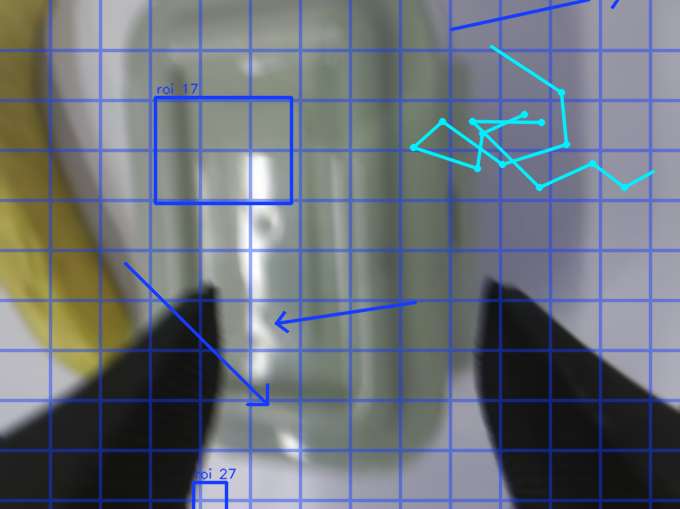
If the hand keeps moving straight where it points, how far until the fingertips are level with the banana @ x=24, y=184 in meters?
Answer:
0.139 m.
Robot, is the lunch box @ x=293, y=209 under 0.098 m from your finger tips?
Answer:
Yes.
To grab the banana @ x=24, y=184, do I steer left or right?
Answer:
Left.
